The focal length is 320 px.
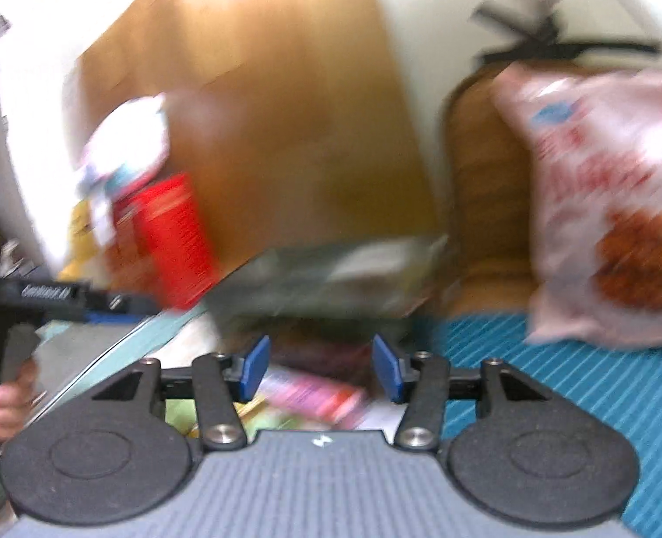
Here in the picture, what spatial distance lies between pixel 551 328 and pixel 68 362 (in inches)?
24.07

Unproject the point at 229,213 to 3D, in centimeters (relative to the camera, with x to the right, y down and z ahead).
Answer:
(-15.2, -8.4, 46.9)

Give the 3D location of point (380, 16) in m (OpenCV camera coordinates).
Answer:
(0.055, -0.258, 0.259)

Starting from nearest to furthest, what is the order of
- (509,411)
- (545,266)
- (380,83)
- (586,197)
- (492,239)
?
1. (509,411)
2. (586,197)
3. (545,266)
4. (380,83)
5. (492,239)

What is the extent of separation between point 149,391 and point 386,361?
72 millimetres

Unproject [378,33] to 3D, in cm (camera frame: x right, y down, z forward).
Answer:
(5.1, -24.0, 26.9)

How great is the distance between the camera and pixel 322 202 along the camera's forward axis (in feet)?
1.328

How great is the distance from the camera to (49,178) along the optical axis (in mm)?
619

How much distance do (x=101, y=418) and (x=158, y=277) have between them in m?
0.446

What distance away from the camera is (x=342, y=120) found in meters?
0.333

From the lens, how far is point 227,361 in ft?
0.309

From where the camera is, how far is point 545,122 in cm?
21.5

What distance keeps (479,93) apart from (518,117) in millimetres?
52

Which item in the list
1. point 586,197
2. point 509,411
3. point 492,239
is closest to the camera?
point 509,411

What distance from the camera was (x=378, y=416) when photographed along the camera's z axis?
0.222 m

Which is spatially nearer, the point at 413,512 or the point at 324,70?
the point at 413,512

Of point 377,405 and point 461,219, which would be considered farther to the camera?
point 461,219

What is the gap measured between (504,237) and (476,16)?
0.245 meters

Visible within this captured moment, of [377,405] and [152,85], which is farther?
[152,85]

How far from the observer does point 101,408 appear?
2.08 inches

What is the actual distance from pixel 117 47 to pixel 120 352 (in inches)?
20.90

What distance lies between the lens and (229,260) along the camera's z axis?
1.692ft

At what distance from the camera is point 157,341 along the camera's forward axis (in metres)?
0.386
